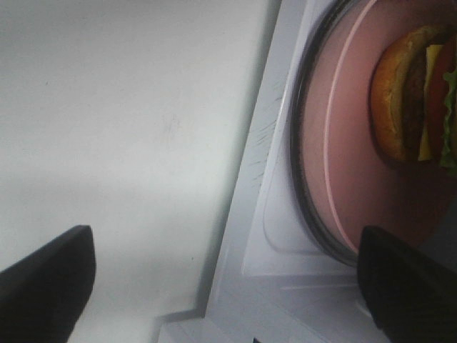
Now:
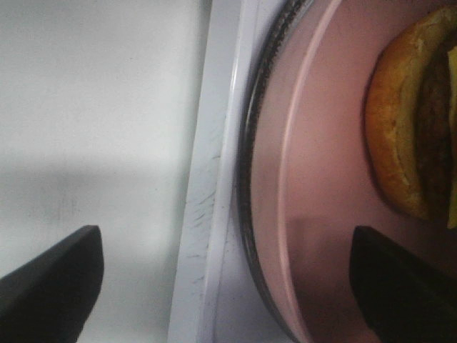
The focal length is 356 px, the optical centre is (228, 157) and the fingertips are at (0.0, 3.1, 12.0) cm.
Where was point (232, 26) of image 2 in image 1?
[297, 20]
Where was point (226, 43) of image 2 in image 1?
[291, 29]
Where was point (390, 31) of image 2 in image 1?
[392, 36]
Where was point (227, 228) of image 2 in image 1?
[279, 146]
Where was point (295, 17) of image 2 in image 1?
[336, 18]
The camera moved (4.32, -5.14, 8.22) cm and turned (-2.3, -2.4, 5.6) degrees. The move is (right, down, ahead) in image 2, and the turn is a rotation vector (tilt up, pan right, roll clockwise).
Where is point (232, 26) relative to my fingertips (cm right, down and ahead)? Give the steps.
Match in image 1: (297, 20)
Lens distortion: small
Corrected for the turn = (297, 20) rotated by (2.3, 2.4, -5.6) degrees = (299, -5)
Shift in x = 299 - 232 = 67 px
Pixels from centre = 299 - 228 = 71 px
Depth = (focal length * move right - pixels from centre * move ahead) / shift = (356 * 4.32 - 71 * 8.22) / 67 = (1537.92 - 583.62) / 67 = 954.3 / 67 = 14.2 cm
Right of the camera = (x - centre x) * depth / focal length = (232 - 228) * 14.2 / 356 = 0.2 cm
Down from the camera = (y - centre y) * depth / focal length = (26 - 157) * 14.2 / 356 = -5.2 cm
From the fingertips = (right, down, depth) - fingertips = (0.2, -5.2, 14.2) - (0.0, 3.1, 12.0) = (0.2, -8.3, 2.2) cm
Would closing now pinch that exact spot? no
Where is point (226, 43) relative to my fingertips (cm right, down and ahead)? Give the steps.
Match in image 1: (291, 29)
Lens distortion: small
Corrected for the turn = (291, 29) rotated by (2.3, 2.4, -5.6) degrees = (294, 5)
Shift in x = 294 - 226 = 68 px
Pixels from centre = 294 - 228 = 66 px
Depth = (focal length * move right - pixels from centre * move ahead) / shift = (356 * 4.32 - 66 * 8.22) / 68 = (1537.92 - 542.52) / 68 = 995.4 / 68 = 14.6 cm
Right of the camera = (x - centre x) * depth / focal length = (226 - 228) * 14.6 / 356 = -0.1 cm
Down from the camera = (y - centre y) * depth / focal length = (43 - 157) * 14.6 / 356 = -4.7 cm
From the fingertips = (right, down, depth) - fingertips = (-0.1, -4.7, 14.6) - (0.0, 3.1, 12.0) = (-0.1, -7.8, 2.6) cm
Would closing now pinch that exact spot? no
